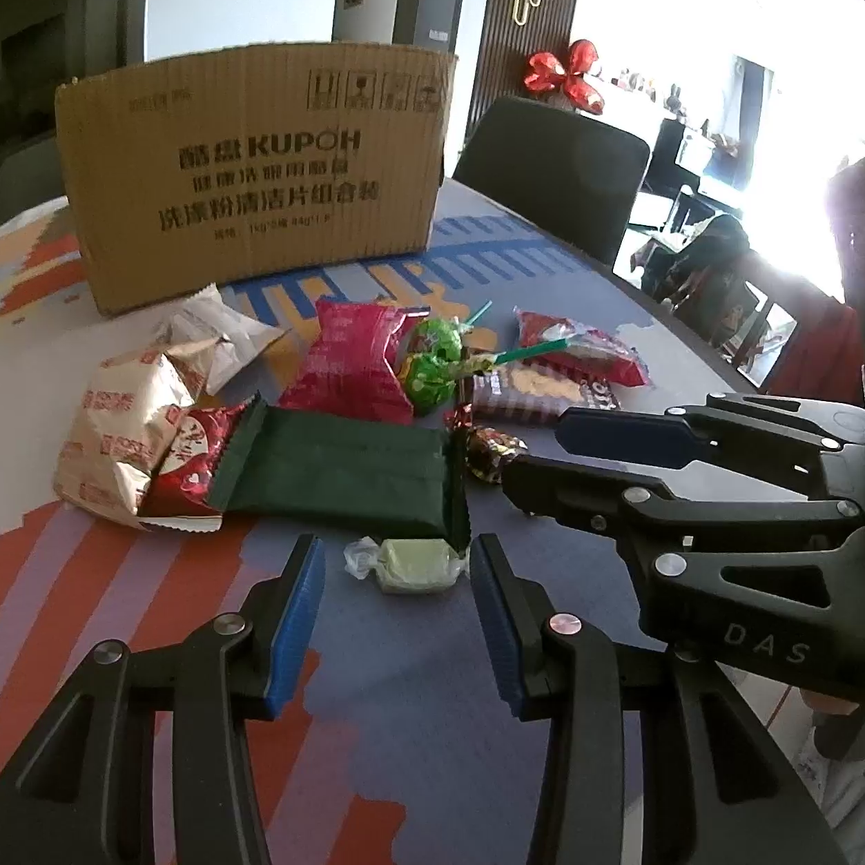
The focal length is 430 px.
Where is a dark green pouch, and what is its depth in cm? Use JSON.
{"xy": [382, 480], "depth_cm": 14.7}
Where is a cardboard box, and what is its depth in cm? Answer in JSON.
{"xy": [224, 165], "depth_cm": 18.0}
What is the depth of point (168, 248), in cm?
20.1
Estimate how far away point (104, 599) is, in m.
0.114
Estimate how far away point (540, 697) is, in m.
0.061
